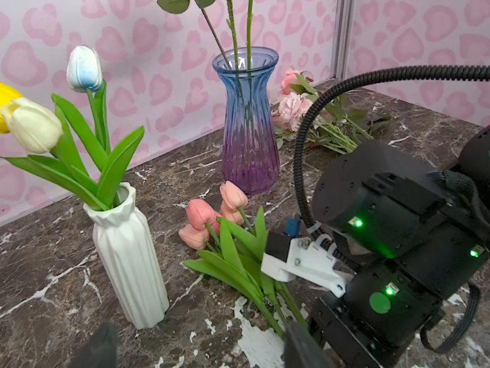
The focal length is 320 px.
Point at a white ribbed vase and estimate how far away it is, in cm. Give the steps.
Position in the image: (123, 241)
Edge pixels: (103, 267), (154, 248)
Apparent span = √((154 − 103)² + (267 − 248)²) = 54 px
Real span ≈ 5.6 cm
Distance = focal length × real span ÷ apparent span = 320 × 5.6 ÷ 54 = 33.2 cm
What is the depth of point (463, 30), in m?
0.663
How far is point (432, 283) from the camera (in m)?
0.232
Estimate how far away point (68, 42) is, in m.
0.574
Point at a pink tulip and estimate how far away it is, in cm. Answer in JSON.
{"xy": [195, 237], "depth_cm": 47.6}
